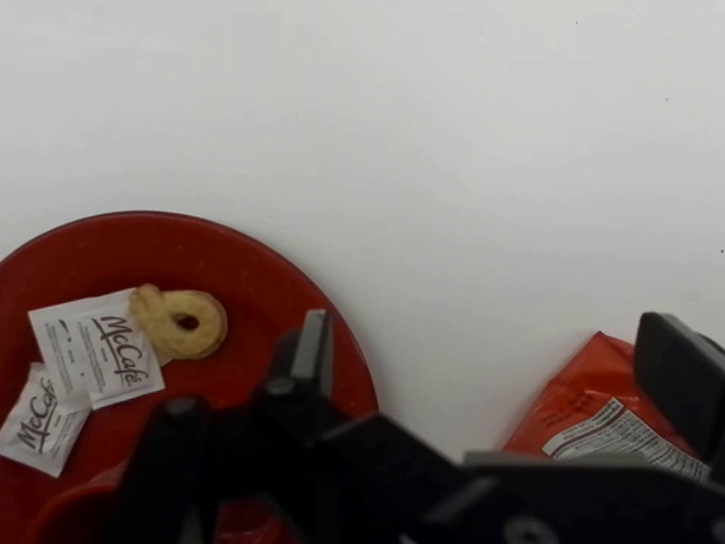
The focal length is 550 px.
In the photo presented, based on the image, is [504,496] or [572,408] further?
[572,408]

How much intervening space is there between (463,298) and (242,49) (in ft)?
0.643

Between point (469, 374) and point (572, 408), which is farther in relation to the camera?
point (469, 374)

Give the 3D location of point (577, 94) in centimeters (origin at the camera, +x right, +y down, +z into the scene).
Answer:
(12.5, -10.3, 31.8)

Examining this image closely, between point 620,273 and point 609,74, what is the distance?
0.116 m

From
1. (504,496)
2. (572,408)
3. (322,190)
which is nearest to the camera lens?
(504,496)

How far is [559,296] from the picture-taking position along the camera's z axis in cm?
33.0

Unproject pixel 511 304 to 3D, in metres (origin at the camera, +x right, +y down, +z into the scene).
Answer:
(0.090, 0.020, 0.331)

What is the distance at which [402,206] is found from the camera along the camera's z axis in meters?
0.329

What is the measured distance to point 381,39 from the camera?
1.052 feet

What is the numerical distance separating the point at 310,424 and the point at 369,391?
0.216m

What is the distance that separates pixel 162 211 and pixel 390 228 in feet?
0.427

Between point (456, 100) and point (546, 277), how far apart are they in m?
0.117

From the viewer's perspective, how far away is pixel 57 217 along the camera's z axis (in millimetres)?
340

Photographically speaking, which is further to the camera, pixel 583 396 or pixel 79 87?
pixel 79 87

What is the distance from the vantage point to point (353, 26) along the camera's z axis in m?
0.321

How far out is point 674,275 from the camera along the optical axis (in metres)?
0.325

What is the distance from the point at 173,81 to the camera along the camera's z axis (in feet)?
1.079

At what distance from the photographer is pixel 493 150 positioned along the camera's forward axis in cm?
32.4

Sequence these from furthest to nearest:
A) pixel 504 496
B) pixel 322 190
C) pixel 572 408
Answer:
pixel 322 190, pixel 572 408, pixel 504 496

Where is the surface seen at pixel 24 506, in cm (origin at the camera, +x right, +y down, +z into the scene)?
(-20.2, 14.1, 33.7)

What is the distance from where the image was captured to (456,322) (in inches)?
13.15

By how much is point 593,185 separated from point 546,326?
3.45 inches
